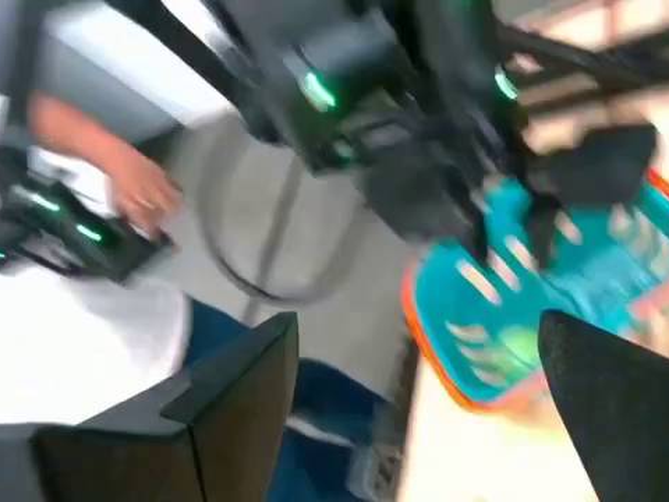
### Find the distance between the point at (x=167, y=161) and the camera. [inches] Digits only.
157.7

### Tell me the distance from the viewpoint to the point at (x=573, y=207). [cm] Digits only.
23.0

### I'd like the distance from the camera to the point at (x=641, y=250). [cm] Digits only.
38.8

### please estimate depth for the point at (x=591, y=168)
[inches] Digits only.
8.4

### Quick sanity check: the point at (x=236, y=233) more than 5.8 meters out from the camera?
nope

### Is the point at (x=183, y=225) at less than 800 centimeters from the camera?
yep

